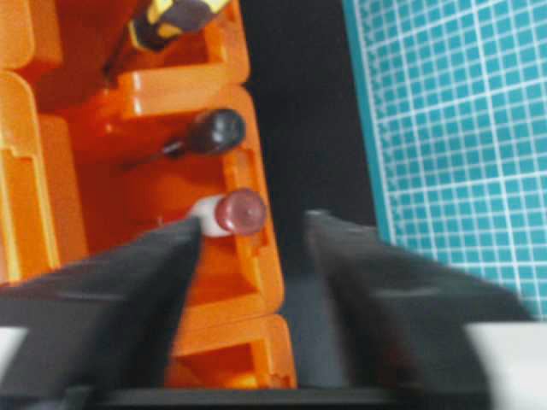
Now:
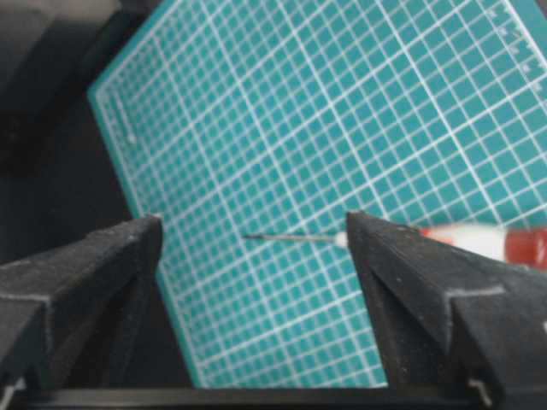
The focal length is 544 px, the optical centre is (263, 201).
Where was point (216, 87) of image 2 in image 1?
out of view
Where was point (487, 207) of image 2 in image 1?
out of view
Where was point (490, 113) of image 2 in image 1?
out of view
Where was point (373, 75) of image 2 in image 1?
out of view
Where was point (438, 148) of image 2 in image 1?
out of view
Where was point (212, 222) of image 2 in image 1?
out of view
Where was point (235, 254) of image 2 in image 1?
[459, 4]
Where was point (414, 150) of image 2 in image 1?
out of view
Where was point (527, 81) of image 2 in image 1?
out of view
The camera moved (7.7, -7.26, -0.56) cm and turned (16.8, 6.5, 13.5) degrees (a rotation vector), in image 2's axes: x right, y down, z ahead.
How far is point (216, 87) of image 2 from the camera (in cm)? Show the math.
In image 1: out of view, so can't triangulate
Depth ≈ 36.1 cm
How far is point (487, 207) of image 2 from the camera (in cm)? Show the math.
In image 1: out of view, so can't triangulate
Depth ≈ 25.6 cm
